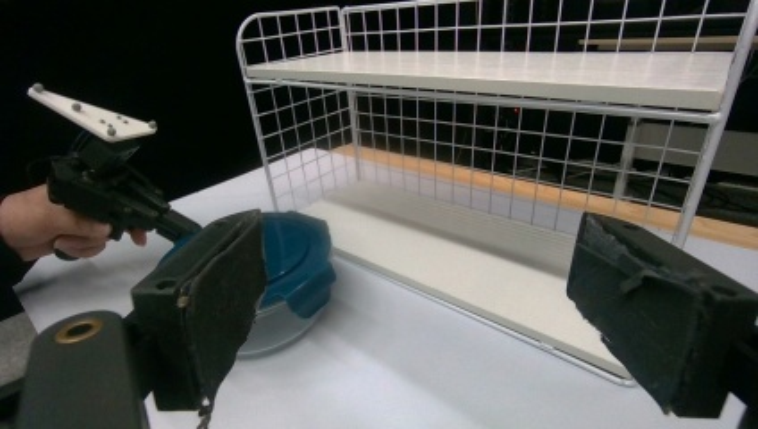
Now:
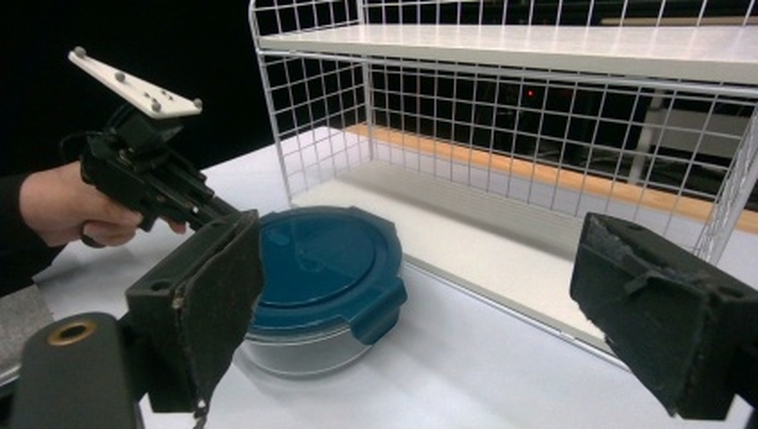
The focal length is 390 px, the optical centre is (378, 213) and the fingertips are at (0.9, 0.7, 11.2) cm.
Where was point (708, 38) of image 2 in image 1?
[660, 64]
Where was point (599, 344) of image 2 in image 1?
[578, 352]
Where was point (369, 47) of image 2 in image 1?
[351, 75]
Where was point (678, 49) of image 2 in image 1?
[633, 76]
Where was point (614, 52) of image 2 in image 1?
[578, 79]
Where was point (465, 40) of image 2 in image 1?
[440, 68]
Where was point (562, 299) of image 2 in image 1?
[543, 311]
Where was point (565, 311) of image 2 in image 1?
[546, 323]
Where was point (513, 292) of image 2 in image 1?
[494, 305]
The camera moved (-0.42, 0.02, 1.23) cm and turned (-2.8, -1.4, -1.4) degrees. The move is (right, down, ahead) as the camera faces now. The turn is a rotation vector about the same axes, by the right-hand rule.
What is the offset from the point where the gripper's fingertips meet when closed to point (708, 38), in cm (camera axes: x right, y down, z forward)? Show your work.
Match in image 1: (660, 64)
Lens distortion: small
With the camera's turn undone = (660, 64) rotated by (2.8, 1.4, 1.4) degrees = (685, 46)
Disparity in x = 685 − 708 = -23 px
Pixels from centre = 685 − 378 = 307 px
Depth = (focal length × move right − pixels from centre × move ahead) / disparity = (390 × (-0.42) − 307 × 1.23) / (-23) = (-163.8 − 377.61) / (-23) = -541.41 / (-23) = 23.5 cm
Right of the camera ≈ 20.1 cm
Down from the camera ≈ -10.7 cm
Offset = (right, down, depth) − fingertips = (20.1, -10.7, 23.5) − (0.9, 0.7, 11.2) = (19.2, -11.4, 12.3) cm
Would the fingertips close on that exact spot? no
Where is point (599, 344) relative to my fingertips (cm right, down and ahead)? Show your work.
Match in image 1: (578, 352)
Lens distortion: small
With the camera's turn undone = (578, 352) rotated by (2.8, 1.4, 1.4) degrees = (584, 337)
Disparity in x = 584 − 599 = -15 px
Pixels from centre = 584 − 378 = 206 px
Depth = (focal length × move right − pixels from centre × move ahead) / disparity = (390 × (-0.42) − 206 × 1.23) / (-15) = (-163.8 − 253.38) / (-15) = -417.18 / (-15) = 27.8 cm
Right of the camera ≈ 15.9 cm
Down from the camera ≈ 9.4 cm
Offset = (right, down, depth) − fingertips = (15.9, 9.4, 27.8) − (0.9, 0.7, 11.2) = (15.0, 8.7, 16.6) cm
Would the fingertips close on that exact spot? no
